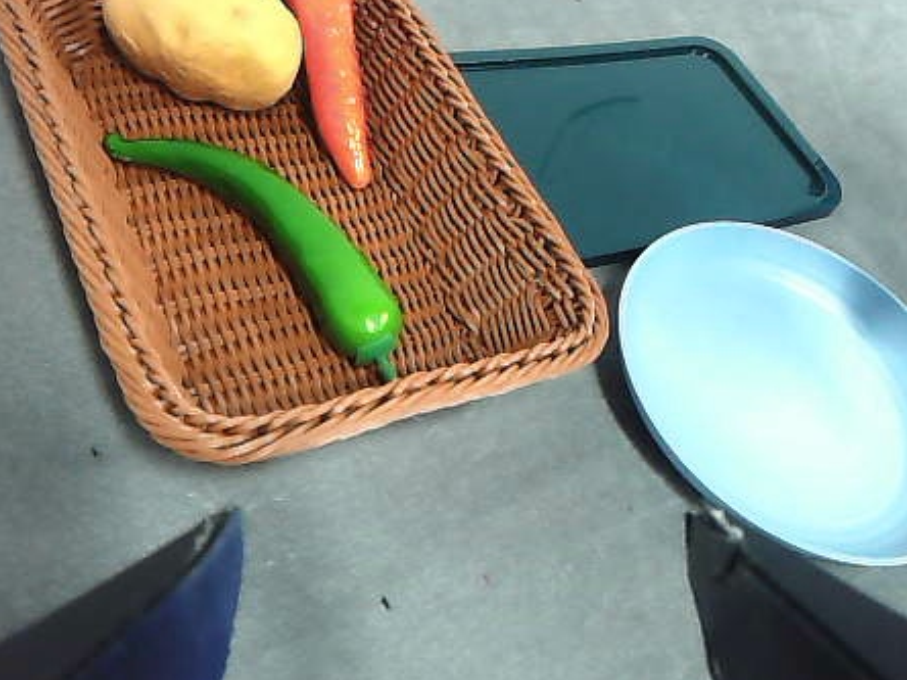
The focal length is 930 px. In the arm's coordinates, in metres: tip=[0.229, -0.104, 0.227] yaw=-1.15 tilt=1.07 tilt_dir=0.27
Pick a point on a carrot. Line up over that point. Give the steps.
Carrot: at (327, 23)
Going straight down, the gripper lands: below the image
Gap right in the image: about -0.032 m
Gap up in the image: about 0.343 m
Image right, in the arm's axes = (cos(yaw), sin(yaw)) = (cos(-1.15), sin(-1.15)) = (0.408, -0.913)
Image up, in the arm's axes = (-sin(yaw), cos(yaw)) = (0.913, 0.408)
Move = gap right * image right + gap up * image up = -0.032 * (0.408, -0.913) + 0.343 * (0.913, 0.408) = (0.300, 0.169) m
Target = tip + move = (0.229, -0.104) + (0.300, 0.169) = (0.529, 0.065) m
Distance to move = sqrt(0.300^2 + 0.169^2) = 0.344 m
Already lined up (within 0.02 m)? 0.344 >= 0.02, so no
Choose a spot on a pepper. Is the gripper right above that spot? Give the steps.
Pepper: at (280, 233)
Going straight down, the gripper lands: below the image
Gap right in the image: about -0.036 m
Gap up in the image: about 0.228 m
Image right, in the arm's axes = (cos(yaw), sin(yaw)) = (cos(-1.15), sin(-1.15)) = (0.408, -0.913)
Image up, in the arm's axes = (-sin(yaw), cos(yaw)) = (0.913, 0.408)
Move = gap right * image right + gap up * image up = -0.036 * (0.408, -0.913) + 0.228 * (0.913, 0.408) = (0.193, 0.126) m
Target = tip + move = (0.229, -0.104) + (0.193, 0.126) = (0.422, 0.022) m
Distance to move = sqrt(0.193^2 + 0.126^2) = 0.230 m
Lined up (within 0.02 m)? 0.230 >= 0.02, so no
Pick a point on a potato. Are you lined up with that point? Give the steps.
Potato: at (203, 29)
Going straight down, the gripper lands: below the image
Gap right in the image: about -0.085 m
Gap up in the image: about 0.310 m
Image right, in the arm's axes = (cos(yaw), sin(yaw)) = (cos(-1.15), sin(-1.15)) = (0.408, -0.913)
Image up, in the arm's axes = (-sin(yaw), cos(yaw)) = (0.913, 0.408)
Move = gap right * image right + gap up * image up = -0.085 * (0.408, -0.913) + 0.310 * (0.913, 0.408) = (0.248, 0.204) m
Target = tip + move = (0.229, -0.104) + (0.248, 0.204) = (0.477, 0.100) m
Distance to move = sqrt(0.248^2 + 0.204^2) = 0.321 m
Lined up (within 0.02 m)? 0.321 >= 0.02, so no
